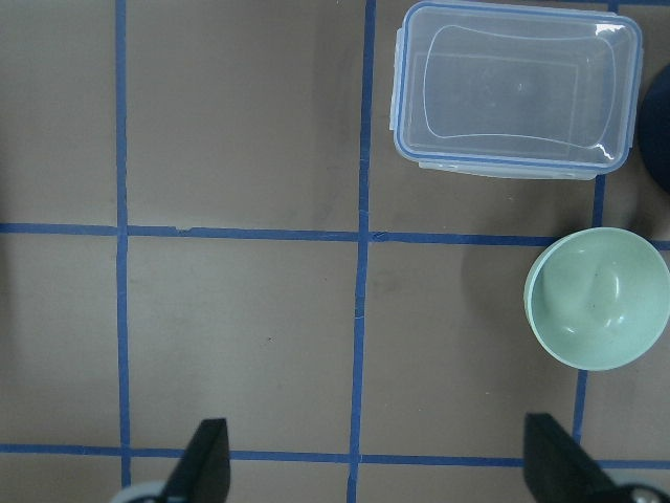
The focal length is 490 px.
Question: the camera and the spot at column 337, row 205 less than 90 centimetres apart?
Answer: Yes.

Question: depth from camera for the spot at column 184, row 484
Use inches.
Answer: About 4.4 inches.

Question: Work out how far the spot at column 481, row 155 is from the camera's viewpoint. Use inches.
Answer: About 16.2 inches.

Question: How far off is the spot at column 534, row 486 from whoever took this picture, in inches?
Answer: About 5.5 inches.

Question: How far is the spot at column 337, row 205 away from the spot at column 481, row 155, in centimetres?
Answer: About 15.0 centimetres.

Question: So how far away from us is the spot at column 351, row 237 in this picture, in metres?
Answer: About 0.497 metres.

